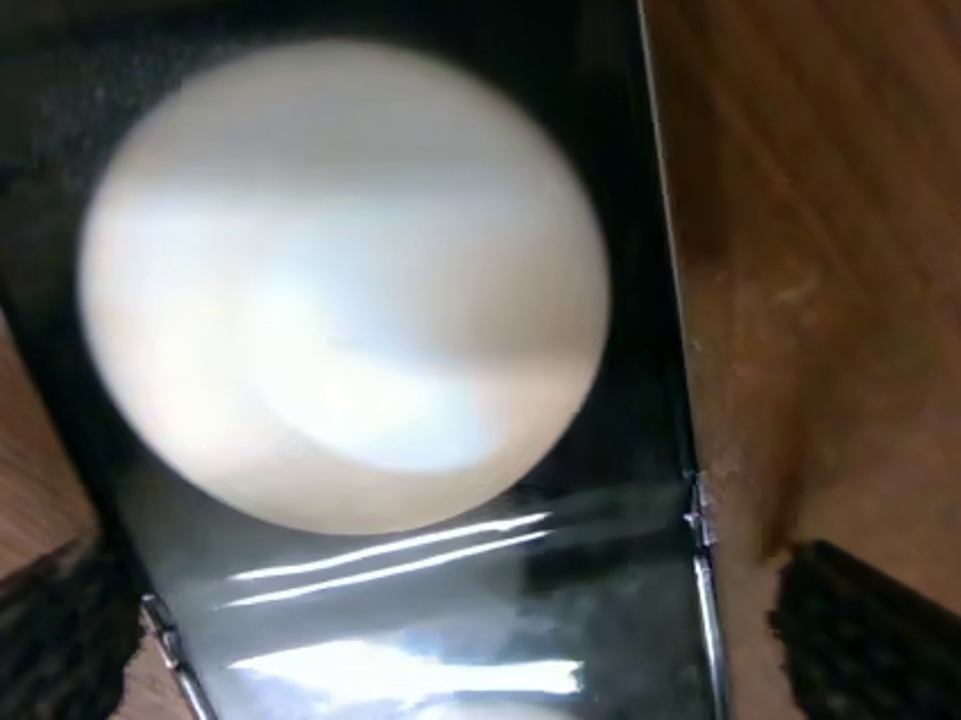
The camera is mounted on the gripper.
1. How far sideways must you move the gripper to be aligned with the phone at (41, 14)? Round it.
Left 4 cm.
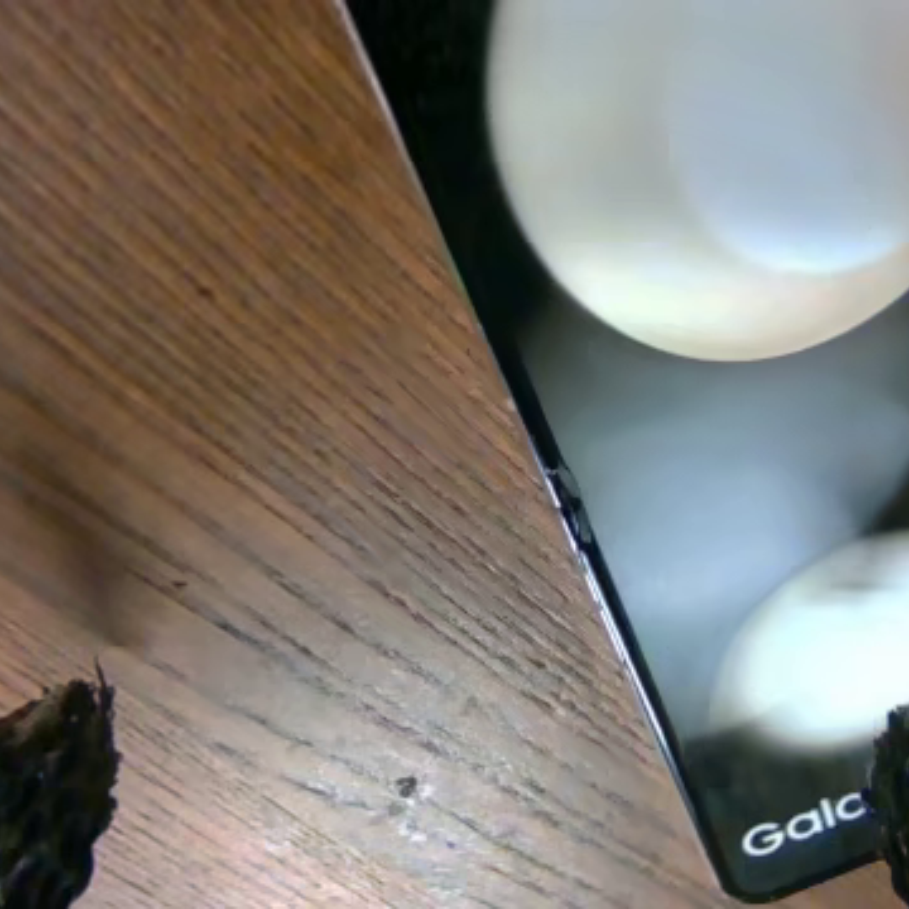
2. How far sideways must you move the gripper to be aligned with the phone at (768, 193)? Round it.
Right 3 cm.
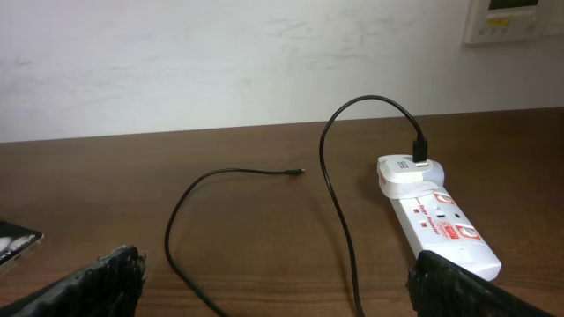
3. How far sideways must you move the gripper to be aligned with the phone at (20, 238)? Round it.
Left 33 cm.
